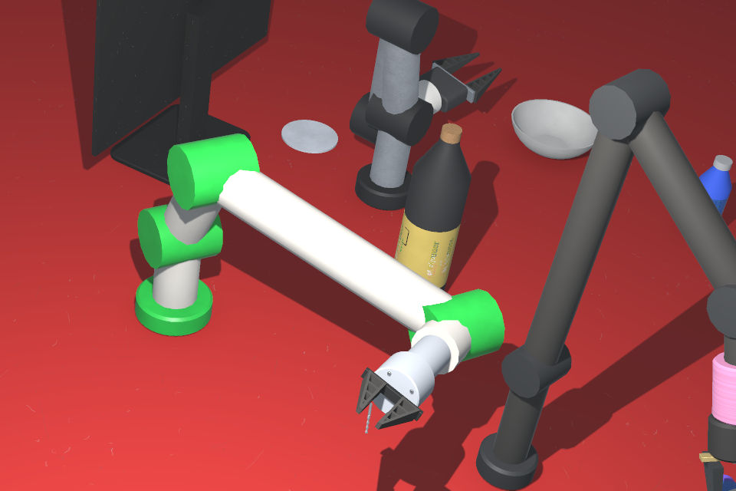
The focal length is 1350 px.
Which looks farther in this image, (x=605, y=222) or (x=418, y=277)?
(x=418, y=277)

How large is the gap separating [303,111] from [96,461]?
95.6 centimetres

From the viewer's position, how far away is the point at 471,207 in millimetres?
2357

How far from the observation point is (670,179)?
4.869ft

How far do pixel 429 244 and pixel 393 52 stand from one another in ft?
1.038

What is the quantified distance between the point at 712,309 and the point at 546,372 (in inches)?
10.55

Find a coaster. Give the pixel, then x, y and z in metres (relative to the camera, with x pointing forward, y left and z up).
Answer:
(309, 136), at (2.449, 0.107, 0.197)

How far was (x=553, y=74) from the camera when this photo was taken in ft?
9.133

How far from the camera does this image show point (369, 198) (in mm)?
2301

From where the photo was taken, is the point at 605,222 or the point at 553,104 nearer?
the point at 605,222

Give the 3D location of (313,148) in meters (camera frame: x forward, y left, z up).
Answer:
(2.422, 0.097, 0.174)

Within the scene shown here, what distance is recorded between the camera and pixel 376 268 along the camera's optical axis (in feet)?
5.707

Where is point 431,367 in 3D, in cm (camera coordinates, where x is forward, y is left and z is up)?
(164.4, -7.7, -14.9)

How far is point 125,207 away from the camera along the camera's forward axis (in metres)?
2.206

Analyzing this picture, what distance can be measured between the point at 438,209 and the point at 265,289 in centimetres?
30.7

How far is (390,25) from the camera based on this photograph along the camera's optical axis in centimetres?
206.9

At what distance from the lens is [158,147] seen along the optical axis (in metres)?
2.338

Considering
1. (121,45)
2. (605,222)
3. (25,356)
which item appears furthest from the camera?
(121,45)

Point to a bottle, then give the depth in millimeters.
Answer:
[435, 208], 1991 millimeters
